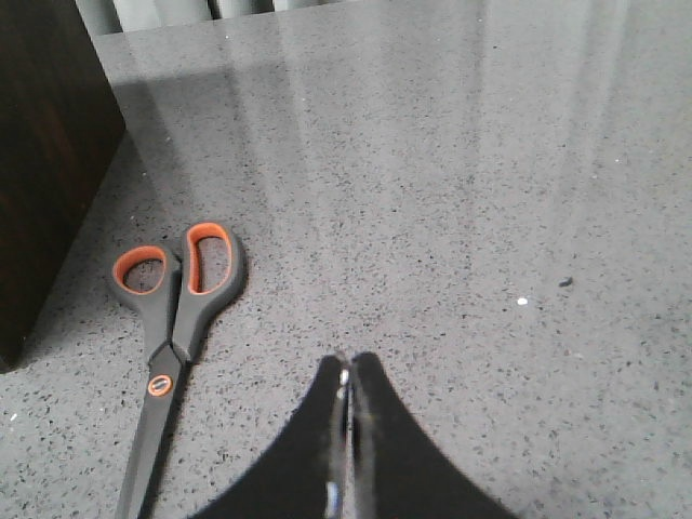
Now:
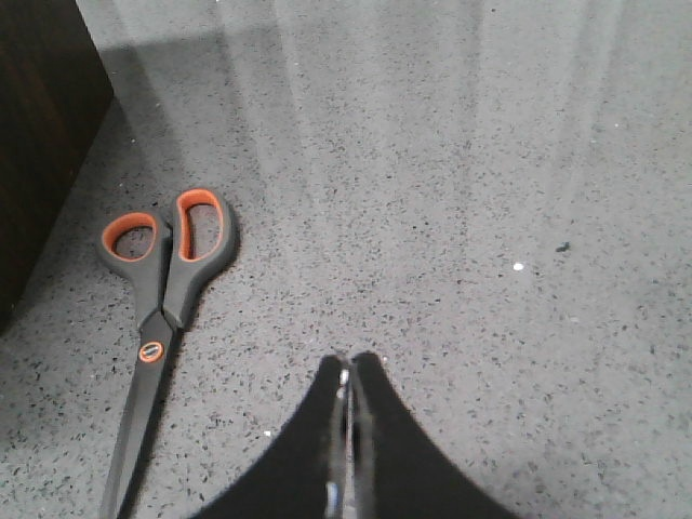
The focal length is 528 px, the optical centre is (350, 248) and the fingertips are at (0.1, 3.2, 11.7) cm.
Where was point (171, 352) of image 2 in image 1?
[179, 386]
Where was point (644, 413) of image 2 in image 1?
[650, 451]
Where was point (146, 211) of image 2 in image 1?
[156, 244]
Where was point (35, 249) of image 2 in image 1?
[47, 283]
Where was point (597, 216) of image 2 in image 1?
[599, 251]
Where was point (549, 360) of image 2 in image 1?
[554, 396]
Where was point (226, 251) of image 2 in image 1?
[234, 284]
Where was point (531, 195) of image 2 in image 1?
[534, 229]
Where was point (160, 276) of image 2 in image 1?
[169, 309]
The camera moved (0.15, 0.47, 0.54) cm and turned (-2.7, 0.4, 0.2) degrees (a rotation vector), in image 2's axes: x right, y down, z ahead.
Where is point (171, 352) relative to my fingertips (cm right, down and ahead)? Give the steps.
Same point in image 1: (179, 386)
Lens distortion: small
Corrected for the turn = (179, 386) rotated by (2.7, -0.4, -0.2) degrees = (177, 361)
Disparity in y = 361 - 352 = 9 px, too small to triangulate
Estimated depth ≈ 24.7 cm
Right of the camera = (x - centre x) · depth / focal length = (171 - 350) · 24.7 / 528 = -8.4 cm
Down from the camera = (y - centre y) · depth / focal length = (352 - 248) · 24.7 / 528 = 4.9 cm
Offset = (right, down, depth) - fingertips = (-8.4, 4.9, 24.7) - (0.1, 3.2, 11.7) = (-8.5, 1.7, 13.0) cm
Between the fingers? no
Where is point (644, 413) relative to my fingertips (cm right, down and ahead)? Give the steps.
Same point in image 1: (650, 451)
Lens distortion: small
Corrected for the turn = (650, 451) rotated by (2.7, -0.4, -0.2) degrees = (641, 421)
Disparity in y = 421 - 413 = 8 px, too small to triangulate
Estimated depth ≈ 21.0 cm
Right of the camera = (x - centre x) · depth / focal length = (644 - 350) · 21.0 / 528 = 11.7 cm
Down from the camera = (y - centre y) · depth / focal length = (413 - 248) · 21.0 / 528 = 6.6 cm
Offset = (right, down, depth) - fingertips = (11.7, 6.6, 21.0) - (0.1, 3.2, 11.7) = (11.6, 3.4, 9.3) cm
Between the fingers? no
